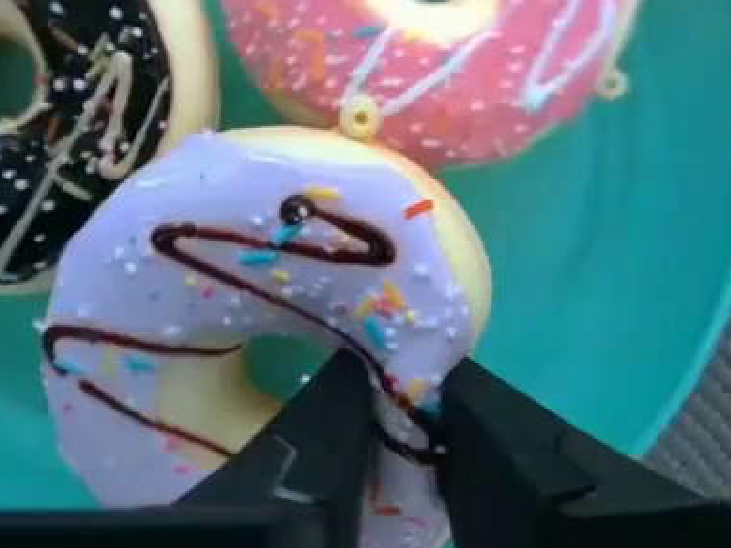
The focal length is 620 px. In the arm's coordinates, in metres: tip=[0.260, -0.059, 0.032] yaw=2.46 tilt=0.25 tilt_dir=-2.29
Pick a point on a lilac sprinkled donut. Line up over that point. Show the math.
Lilac sprinkled donut: pixel (268, 325)
Going straight down, the gripper lands at: (407, 383)
Offset right in the picture ≈ -0.023 m
Offset up in the picture ≈ 0.012 m
Picture right, in the arm's axes = (cos(yaw), sin(yaw)) = (cos(2.46), sin(2.46)) = (-0.777, 0.630)
Picture up, in the arm's axes = (-sin(yaw), cos(yaw)) = (-0.630, -0.777)
Move = offset right × picture right + offset up × picture up = -0.023 × (-0.777, 0.630) + 0.012 × (-0.630, -0.777) = (0.010, -0.024) m
Goal = tip + move = (0.260, -0.059) + (0.010, -0.024) = (0.270, -0.083) m
Length of the move = √(0.010² + (-0.024)²) = 0.026 m
Lined up before moving (within 0.02 m)? 0.026 ≥ 0.02, so no
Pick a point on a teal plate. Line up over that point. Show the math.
Teal plate: pixel (676, 298)
Going straight down, the gripper lands at: (407, 383)
Offset right in the picture ≈ 0.065 m
Offset up in the picture ≈ 0.010 m
Picture right, in the arm's axes = (cos(yaw), sin(yaw)) = (cos(2.46), sin(2.46)) = (-0.777, 0.630)
Picture up, in the arm's axes = (-sin(yaw), cos(yaw)) = (-0.630, -0.777)
Move = offset right × picture right + offset up × picture up = 0.065 × (-0.777, 0.630) + 0.010 × (-0.630, -0.777) = (-0.057, 0.033) m
Goal = tip + move = (0.260, -0.059) + (-0.057, 0.033) = (0.203, -0.026) m
Length of the move = √((-0.057)² + 0.033²) = 0.066 m
Lined up before moving (within 0.02 m)? 0.066 ≥ 0.02, so no
